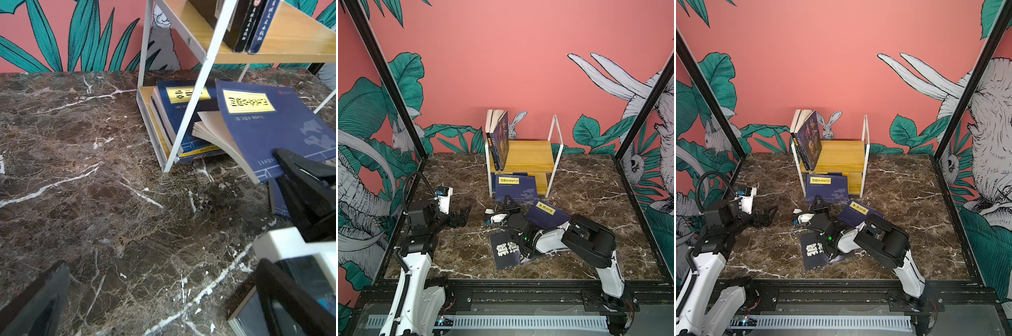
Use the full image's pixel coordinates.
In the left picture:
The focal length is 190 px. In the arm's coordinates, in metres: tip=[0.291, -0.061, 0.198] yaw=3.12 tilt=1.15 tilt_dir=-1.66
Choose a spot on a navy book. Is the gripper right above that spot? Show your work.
Navy book: pixel (277, 123)
Where the gripper would land: (136, 304)
Error right in the picture ~ 0.166 m
Error up in the picture ~ 0.177 m
Picture right, in the arm's axes = (cos(yaw), sin(yaw)) = (cos(3.12), sin(3.12)) = (-1.000, 0.022)
Picture up, in the arm's axes = (-sin(yaw), cos(yaw)) = (-0.022, -1.000)
Move = error right * picture right + error up * picture up = 0.166 * (-1.000, 0.022) + 0.177 * (-0.022, -1.000) = (-0.170, -0.173) m
Target = tip + move = (0.291, -0.061) + (-0.170, -0.173) = (0.121, -0.234) m
Distance to move = sqrt((-0.170)**2 + (-0.173)**2) = 0.243 m
Lined up (within 0.02 m)? 0.243 >= 0.02, so no
